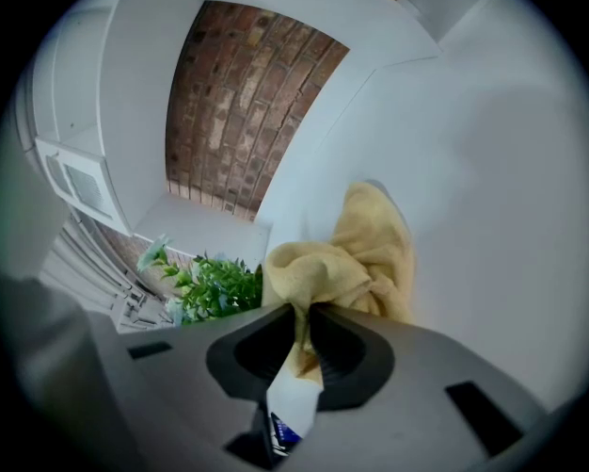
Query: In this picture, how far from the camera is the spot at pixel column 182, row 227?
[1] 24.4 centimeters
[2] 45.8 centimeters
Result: 2
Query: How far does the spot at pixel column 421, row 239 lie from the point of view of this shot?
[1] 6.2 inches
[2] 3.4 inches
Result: 2
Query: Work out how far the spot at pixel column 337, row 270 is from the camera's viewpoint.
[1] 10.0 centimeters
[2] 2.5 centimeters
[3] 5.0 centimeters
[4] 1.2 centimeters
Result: 1
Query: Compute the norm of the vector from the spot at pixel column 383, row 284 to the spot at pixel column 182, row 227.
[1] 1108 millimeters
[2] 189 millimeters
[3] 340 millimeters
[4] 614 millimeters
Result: 4
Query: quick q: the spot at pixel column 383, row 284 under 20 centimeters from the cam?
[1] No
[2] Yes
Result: 2
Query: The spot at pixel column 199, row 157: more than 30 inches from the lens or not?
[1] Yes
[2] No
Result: 2
